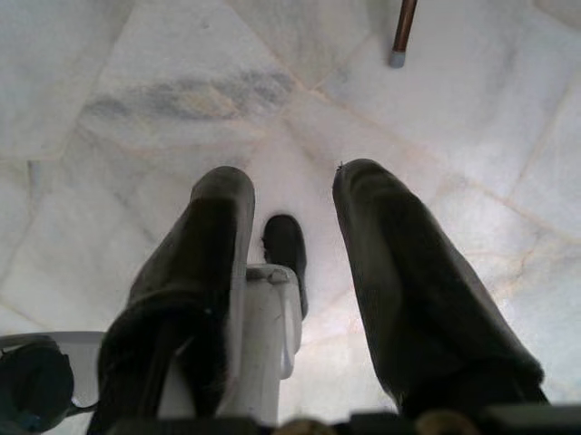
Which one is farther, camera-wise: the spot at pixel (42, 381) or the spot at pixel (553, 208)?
Out of the spot at pixel (42, 381) and the spot at pixel (553, 208), the one further from the camera is the spot at pixel (553, 208).

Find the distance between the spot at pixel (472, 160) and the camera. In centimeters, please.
Looking through the camera, the spot at pixel (472, 160) is about 59.7 cm away.

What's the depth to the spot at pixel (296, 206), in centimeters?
The spot at pixel (296, 206) is at a depth of 62.2 cm.

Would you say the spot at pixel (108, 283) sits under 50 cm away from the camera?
no

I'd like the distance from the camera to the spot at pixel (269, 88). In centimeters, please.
The estimated depth of the spot at pixel (269, 88) from the camera is 60.9 cm.

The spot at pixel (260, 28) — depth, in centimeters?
The depth of the spot at pixel (260, 28) is 60.3 cm.

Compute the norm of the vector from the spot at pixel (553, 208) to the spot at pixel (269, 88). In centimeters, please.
A string stretched from the spot at pixel (553, 208) to the spot at pixel (269, 88) would measure 51.3 cm.

